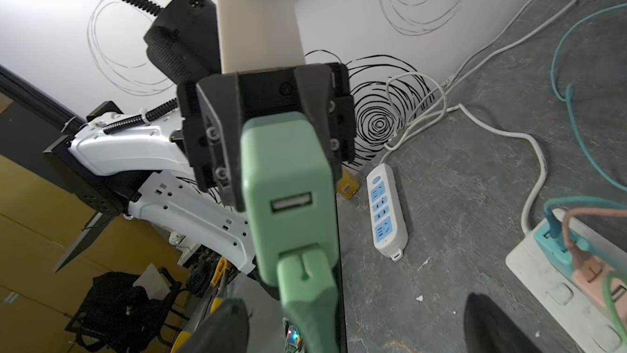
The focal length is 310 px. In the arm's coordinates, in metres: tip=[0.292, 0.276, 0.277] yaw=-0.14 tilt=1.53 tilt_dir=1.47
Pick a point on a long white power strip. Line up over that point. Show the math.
Long white power strip: pixel (594, 340)
Spot straight below the gripper: (357, 310)
Gap right in the picture ≈ 0.025 m
Gap up in the picture ≈ 0.078 m (measured in the arm's xy plane; from this camera angle, the point appears below the landing spot)
Picture right, in the arm's axes = (cos(yaw), sin(yaw)) = (cos(-0.14), sin(-0.14)) = (0.990, -0.140)
Picture up, in the arm's axes = (-sin(yaw), cos(yaw)) = (0.140, 0.990)
Move = gap right × picture right + gap up × picture up = 0.025 × (0.990, -0.140) + 0.078 × (0.140, 0.990) = (0.036, 0.074) m
New position = tip + move = (0.292, 0.276) + (0.036, 0.074) = (0.328, 0.350) m
Length of the move = √(0.036² + 0.074²) = 0.082 m
Lined up to begin with (within 0.02 m)? 0.082 ≥ 0.02, so no
